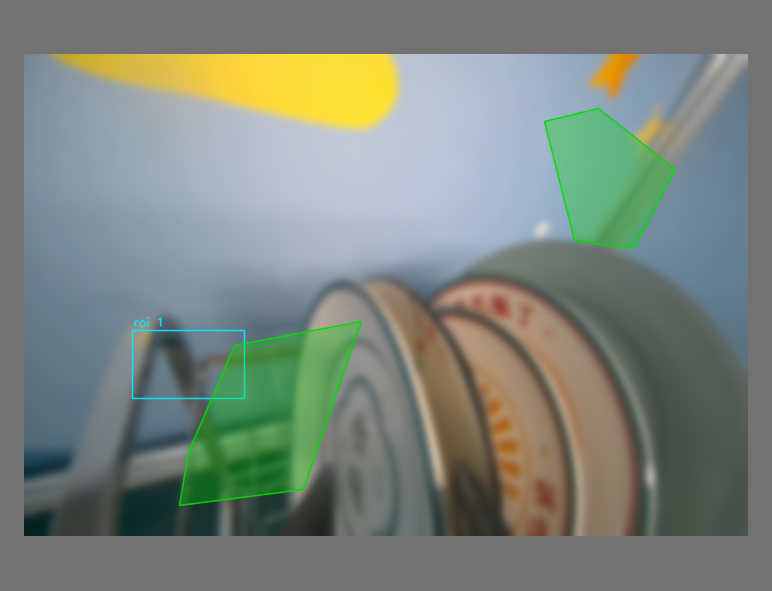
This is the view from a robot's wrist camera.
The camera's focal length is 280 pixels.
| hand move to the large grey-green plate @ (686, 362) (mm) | 133 to the right / 15 up / 39 forward |
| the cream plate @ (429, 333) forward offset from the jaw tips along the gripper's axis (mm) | 33 |
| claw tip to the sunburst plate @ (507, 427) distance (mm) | 106 |
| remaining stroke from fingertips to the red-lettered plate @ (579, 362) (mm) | 57 |
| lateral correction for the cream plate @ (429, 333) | right |
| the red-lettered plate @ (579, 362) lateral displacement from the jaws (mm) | 100 to the right |
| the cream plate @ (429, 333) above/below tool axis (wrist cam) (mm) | 33 up |
